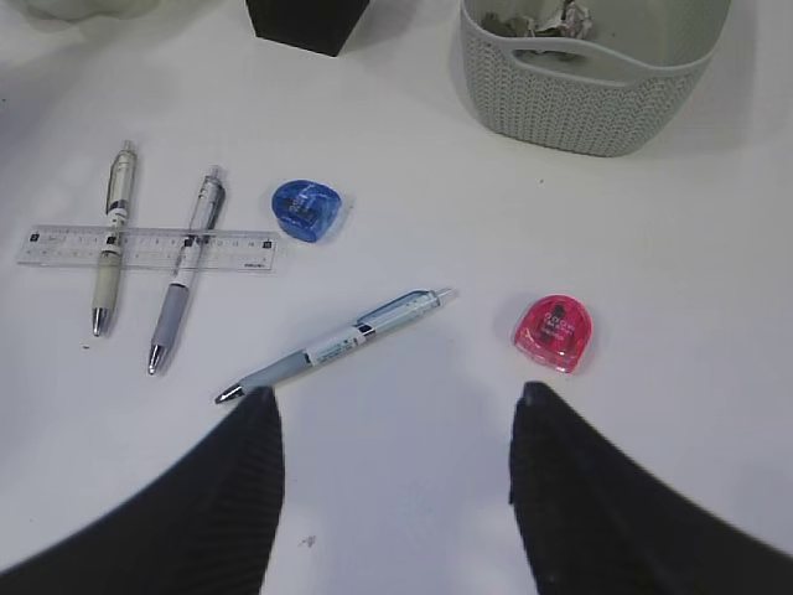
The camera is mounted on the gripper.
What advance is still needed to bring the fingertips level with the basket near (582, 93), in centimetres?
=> 26.3 centimetres
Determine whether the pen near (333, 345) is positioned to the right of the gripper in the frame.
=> Nope
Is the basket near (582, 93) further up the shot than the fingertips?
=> Yep
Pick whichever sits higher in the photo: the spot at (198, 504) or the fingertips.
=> The fingertips
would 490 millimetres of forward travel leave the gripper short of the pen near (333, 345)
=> Nope
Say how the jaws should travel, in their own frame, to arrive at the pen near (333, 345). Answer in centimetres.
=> Left 3.0 centimetres / down 10.7 centimetres / forward 20.1 centimetres
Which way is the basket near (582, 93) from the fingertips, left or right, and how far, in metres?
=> Right 0.115 metres
